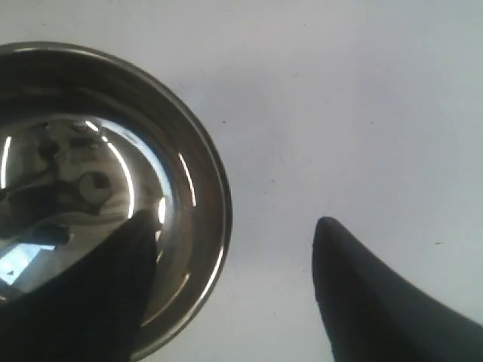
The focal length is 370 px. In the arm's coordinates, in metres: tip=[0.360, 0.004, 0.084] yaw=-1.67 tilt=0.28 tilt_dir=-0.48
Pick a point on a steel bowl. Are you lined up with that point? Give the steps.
Steel bowl: at (93, 130)
Spot straight below the gripper: (236, 243)
Error right in the image ≈ -0.059 m
Error up in the image ≈ 0.043 m
Image right, in the arm's axes = (cos(yaw), sin(yaw)) = (cos(-1.67), sin(-1.67)) = (-0.099, -0.995)
Image up, in the arm's axes = (-sin(yaw), cos(yaw)) = (0.995, -0.099)
Move = error right × image right + error up × image up = -0.059 × (-0.099, -0.995) + 0.043 × (0.995, -0.099) = (0.049, 0.054) m
Goal = tip + move = (0.360, 0.004) + (0.049, 0.054) = (0.409, 0.058) m
Length of the move = √(0.049² + 0.054²) = 0.073 m
Lined up (within 0.02 m)? 0.073 ≥ 0.02, so no
